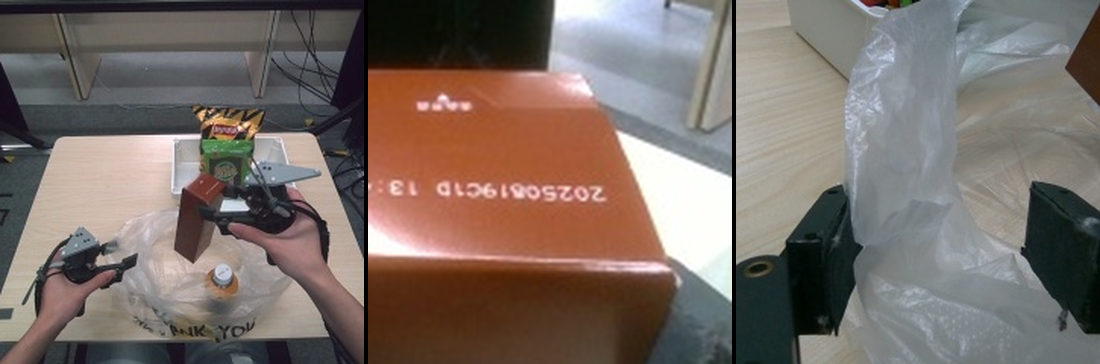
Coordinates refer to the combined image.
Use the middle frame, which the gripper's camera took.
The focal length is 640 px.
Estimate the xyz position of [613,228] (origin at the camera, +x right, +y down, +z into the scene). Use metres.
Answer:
(0.008, 0.006, 0.084)

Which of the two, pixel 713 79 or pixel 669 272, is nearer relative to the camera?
pixel 669 272

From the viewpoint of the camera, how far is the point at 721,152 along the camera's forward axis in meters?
1.91

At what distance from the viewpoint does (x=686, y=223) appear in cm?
55.6

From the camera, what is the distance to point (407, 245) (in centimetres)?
7.4

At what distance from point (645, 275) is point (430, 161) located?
32 mm

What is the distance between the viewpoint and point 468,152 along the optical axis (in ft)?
0.30

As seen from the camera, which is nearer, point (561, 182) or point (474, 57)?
point (561, 182)

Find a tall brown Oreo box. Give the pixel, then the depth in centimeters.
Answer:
[445, 316], 7.7 centimeters

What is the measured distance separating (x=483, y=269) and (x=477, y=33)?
1.62m

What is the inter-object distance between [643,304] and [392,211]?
0.108 feet

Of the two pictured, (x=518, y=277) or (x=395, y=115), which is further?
(x=395, y=115)

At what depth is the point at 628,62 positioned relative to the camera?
7.810 feet

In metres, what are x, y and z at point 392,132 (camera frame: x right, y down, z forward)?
(-0.023, -0.008, 0.093)

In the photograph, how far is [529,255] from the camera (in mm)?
77

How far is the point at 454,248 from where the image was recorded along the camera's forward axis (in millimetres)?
76

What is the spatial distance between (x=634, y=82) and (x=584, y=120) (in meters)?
2.19

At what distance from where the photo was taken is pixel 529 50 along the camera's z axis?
1572 mm
